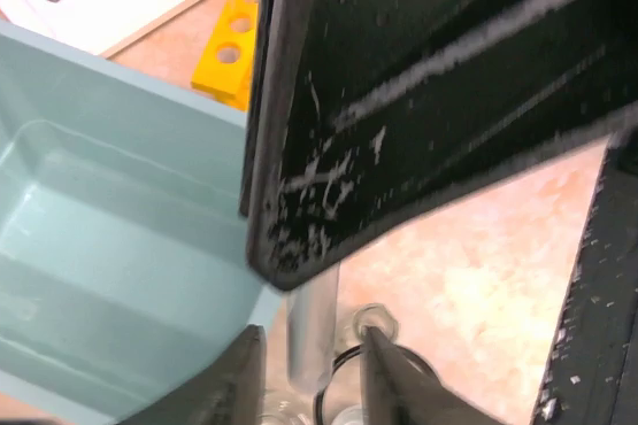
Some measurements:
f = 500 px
Query: To get the teal bin at <31, 230> centred in the shot as soon as possible, should the camera turn left or right?
Result: Left.
Query: If arms enter from the left and right edges of the photo and the nearer arm always does the grasp, should the left arm take the teal bin at <31, 230>?
Result: Yes.
